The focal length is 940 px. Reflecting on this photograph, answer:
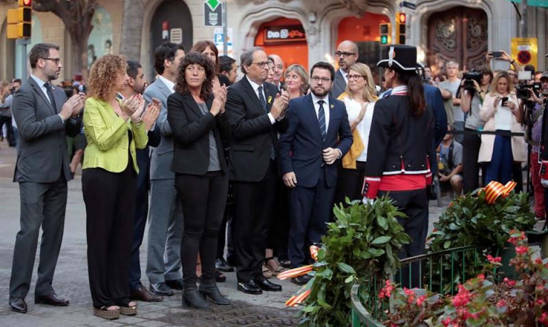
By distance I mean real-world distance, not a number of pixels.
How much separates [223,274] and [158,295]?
1.32 meters

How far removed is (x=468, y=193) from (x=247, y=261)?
2290 mm

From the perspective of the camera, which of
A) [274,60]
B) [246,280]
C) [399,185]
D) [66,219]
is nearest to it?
[399,185]

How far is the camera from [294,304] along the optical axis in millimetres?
5828

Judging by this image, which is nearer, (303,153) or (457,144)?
(303,153)

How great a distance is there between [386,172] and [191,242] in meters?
1.69

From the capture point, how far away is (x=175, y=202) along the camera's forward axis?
8.30 meters

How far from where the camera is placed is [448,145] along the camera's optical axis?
1502 cm

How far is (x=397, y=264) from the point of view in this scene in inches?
220

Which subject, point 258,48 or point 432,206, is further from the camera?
point 432,206

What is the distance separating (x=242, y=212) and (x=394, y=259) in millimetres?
2876

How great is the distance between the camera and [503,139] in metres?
13.0

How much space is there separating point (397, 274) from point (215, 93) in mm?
2346

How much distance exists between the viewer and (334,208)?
19.2ft

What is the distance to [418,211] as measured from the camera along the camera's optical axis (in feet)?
23.5

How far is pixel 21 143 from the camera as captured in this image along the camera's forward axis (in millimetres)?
7625

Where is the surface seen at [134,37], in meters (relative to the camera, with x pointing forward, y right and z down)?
(21.66, -3.20, -2.90)

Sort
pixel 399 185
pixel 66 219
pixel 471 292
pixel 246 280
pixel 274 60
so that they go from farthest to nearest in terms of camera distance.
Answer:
pixel 66 219 > pixel 274 60 > pixel 246 280 > pixel 399 185 > pixel 471 292

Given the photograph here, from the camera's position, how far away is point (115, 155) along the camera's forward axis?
7.19 metres

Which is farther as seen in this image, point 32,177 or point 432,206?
point 432,206

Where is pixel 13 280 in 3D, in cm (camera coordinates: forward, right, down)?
(754, -208, 94)

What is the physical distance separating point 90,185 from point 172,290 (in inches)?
63.9

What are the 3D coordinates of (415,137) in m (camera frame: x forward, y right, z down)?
(7.16, 1.07, -0.20)
